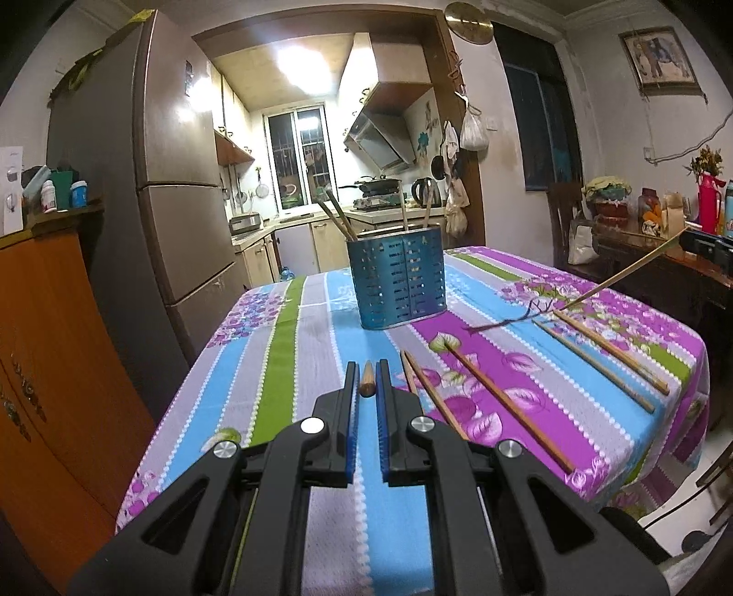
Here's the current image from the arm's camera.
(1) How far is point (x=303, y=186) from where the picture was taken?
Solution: About 11.0 feet.
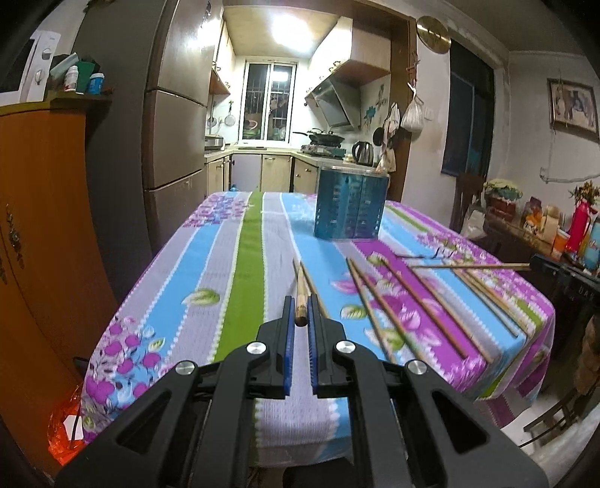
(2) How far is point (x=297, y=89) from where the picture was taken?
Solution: About 9.7 feet.
